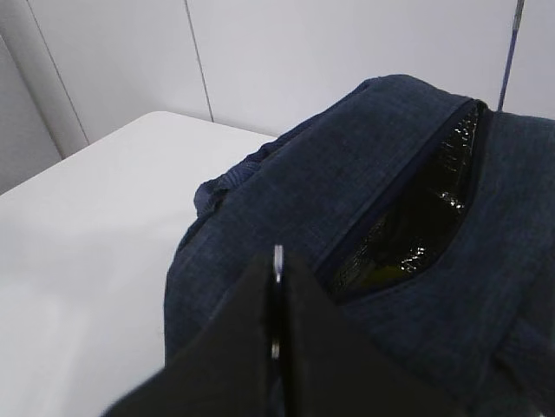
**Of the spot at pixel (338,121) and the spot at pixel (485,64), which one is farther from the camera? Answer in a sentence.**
For the spot at pixel (485,64) versus the spot at pixel (338,121), the deeper object is the spot at pixel (485,64).

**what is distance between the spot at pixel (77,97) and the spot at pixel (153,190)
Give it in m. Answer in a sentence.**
As the crow flies, the spot at pixel (77,97) to the spot at pixel (153,190) is 0.515 meters.

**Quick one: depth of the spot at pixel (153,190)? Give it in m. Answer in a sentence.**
Along the camera's viewing axis, the spot at pixel (153,190) is 0.529 meters out.

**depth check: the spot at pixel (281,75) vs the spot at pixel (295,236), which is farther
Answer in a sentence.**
Seen from the camera, of the spot at pixel (281,75) and the spot at pixel (295,236) the further one is the spot at pixel (281,75).

